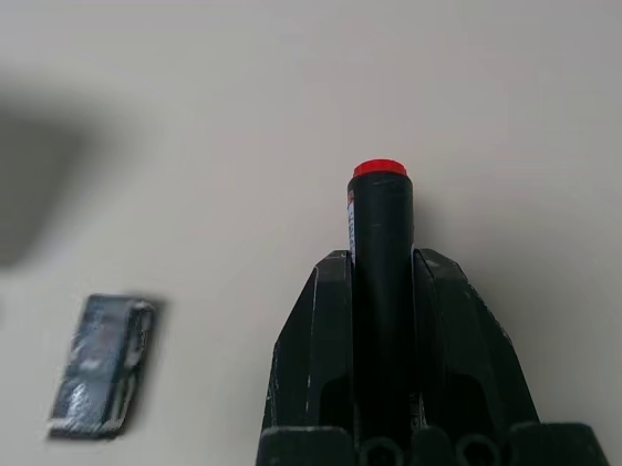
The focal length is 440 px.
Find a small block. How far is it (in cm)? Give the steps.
Position in the image: (105, 364)
Opposite edges: (82, 438), (125, 294)
Apparent size = √((125 - 82)² + (438 - 294)²) = 150 px
Physical size ≈ 4.4 cm
Distance from the camera = focal length · physical size / apparent size = 440 · 4.4 / 150 = 12.9 cm
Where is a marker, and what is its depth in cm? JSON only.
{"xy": [380, 242], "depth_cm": 11.6}
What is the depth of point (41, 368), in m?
0.143
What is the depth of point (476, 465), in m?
0.063
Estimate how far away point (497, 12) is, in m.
0.206
